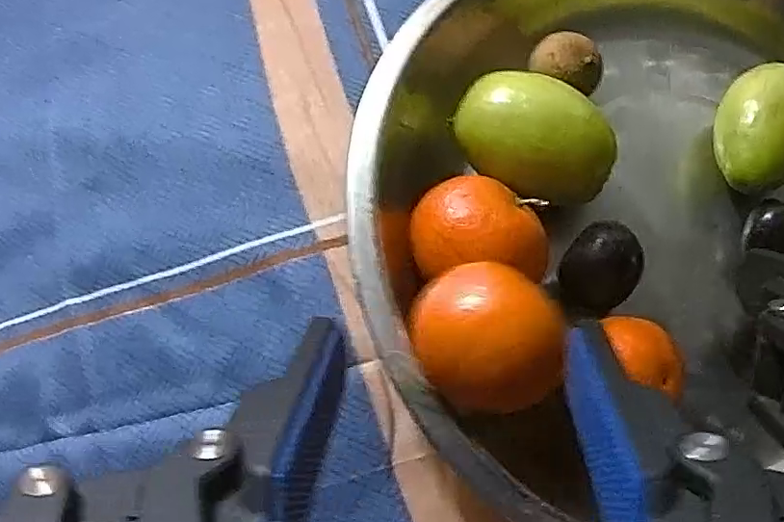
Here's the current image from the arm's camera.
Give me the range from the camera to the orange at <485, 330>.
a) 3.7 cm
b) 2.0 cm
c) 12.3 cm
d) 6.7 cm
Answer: c) 12.3 cm
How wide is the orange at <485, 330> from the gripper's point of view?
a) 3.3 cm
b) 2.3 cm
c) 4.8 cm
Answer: a) 3.3 cm
